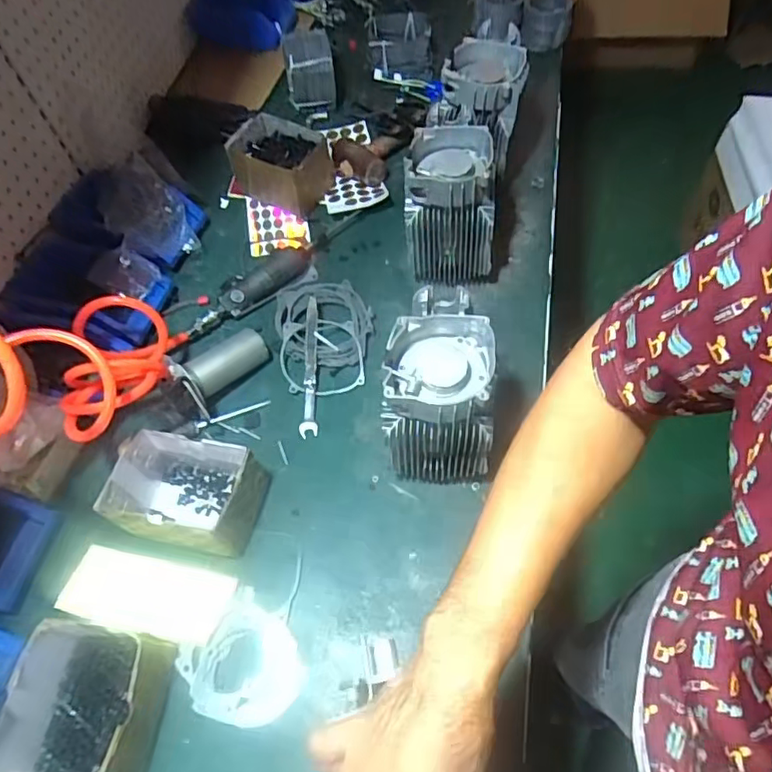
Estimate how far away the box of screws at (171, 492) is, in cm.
68.3
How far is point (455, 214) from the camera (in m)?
0.788
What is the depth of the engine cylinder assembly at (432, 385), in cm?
69.2
